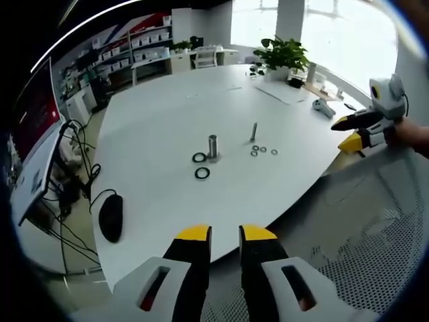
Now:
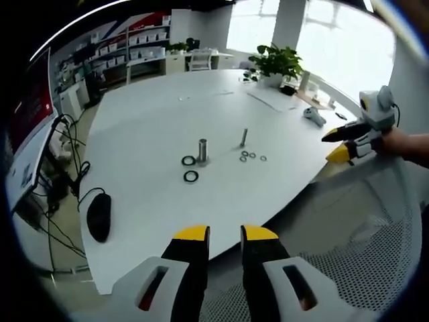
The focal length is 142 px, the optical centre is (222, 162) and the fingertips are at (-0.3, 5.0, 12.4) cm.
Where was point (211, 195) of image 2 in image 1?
[222, 191]
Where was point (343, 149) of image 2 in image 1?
[356, 137]
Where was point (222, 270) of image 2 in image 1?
[229, 269]
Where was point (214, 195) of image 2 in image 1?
[225, 191]
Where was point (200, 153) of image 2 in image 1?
[211, 150]
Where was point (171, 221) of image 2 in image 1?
[183, 219]
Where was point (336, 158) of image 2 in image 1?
[349, 148]
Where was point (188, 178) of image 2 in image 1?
[199, 175]
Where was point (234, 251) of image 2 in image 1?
[238, 251]
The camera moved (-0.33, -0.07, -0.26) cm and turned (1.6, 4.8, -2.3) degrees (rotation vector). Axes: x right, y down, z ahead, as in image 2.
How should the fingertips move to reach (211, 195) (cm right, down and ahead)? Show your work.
Same point in image 1: (222, 191)
Lens distortion: small
With the camera's turn undone = (222, 191) rotated by (-1.6, -4.8, 2.3) degrees = (209, 195)
Disparity in x = 209 - 211 = -2 px, too small to triangulate
Estimated depth ~ 29.8 cm
Right of the camera = (x - centre x) * depth / focal length = (211 - 222) * 29.8 / 142 = -2.3 cm
Down from the camera = (y - centre y) * depth / focal length = (195 - 162) * 29.8 / 142 = 6.9 cm
From the fingertips = (right, down, depth) - fingertips = (-2.3, 6.9, 29.8) - (-0.3, 5.0, 12.4) = (-2.0, 1.9, 17.4) cm
Between the fingers? no
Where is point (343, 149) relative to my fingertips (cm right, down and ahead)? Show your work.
Same point in image 1: (356, 137)
Lens distortion: too large to triangulate
Estimated depth ~ 18.9 cm
Right of the camera ~ 22.1 cm
Down from the camera ~ -2.5 cm
From the fingertips = (right, down, depth) - fingertips = (22.1, -2.5, 18.9) - (-0.3, 5.0, 12.4) = (22.4, -7.5, 6.5) cm
Between the fingers? no
